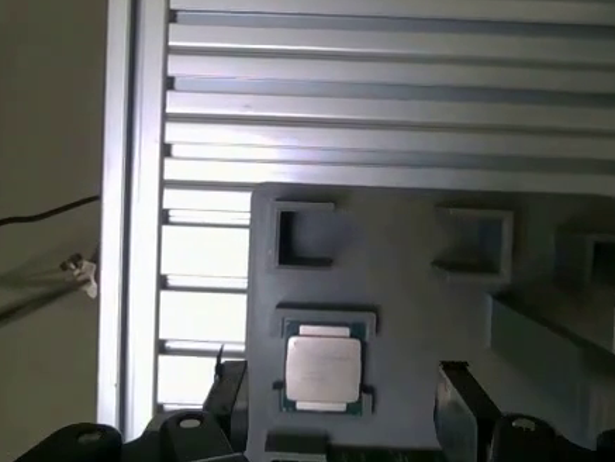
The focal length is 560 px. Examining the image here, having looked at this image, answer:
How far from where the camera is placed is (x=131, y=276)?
33.9cm

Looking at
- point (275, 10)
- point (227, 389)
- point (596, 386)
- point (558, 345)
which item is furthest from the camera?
point (275, 10)

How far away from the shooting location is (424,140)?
33.1 centimetres

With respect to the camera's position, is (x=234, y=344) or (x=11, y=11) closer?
(x=234, y=344)

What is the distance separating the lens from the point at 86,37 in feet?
3.770

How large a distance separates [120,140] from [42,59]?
0.992m

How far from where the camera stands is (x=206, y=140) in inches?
13.04

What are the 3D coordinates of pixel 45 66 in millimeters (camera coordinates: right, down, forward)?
(-558, -349, 1157)

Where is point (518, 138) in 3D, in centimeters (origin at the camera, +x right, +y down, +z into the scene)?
(12.6, -5.5, 33.0)

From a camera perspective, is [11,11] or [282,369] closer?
[282,369]

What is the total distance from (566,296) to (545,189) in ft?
0.212

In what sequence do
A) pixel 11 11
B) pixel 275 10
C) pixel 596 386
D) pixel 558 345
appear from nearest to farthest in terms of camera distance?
pixel 596 386 → pixel 558 345 → pixel 275 10 → pixel 11 11

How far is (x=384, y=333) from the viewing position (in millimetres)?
332

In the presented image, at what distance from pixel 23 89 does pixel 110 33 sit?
986 mm

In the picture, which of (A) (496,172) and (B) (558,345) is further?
(A) (496,172)

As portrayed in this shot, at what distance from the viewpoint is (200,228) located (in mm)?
335

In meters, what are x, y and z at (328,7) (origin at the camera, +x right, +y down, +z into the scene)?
(0.012, -0.133, 0.326)

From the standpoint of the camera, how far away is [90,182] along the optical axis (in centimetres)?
117.0

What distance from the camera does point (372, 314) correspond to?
1.049ft

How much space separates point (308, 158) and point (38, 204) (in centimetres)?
102.5

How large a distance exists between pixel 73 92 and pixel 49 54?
9.6cm

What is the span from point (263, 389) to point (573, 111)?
247 mm

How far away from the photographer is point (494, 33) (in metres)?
0.326
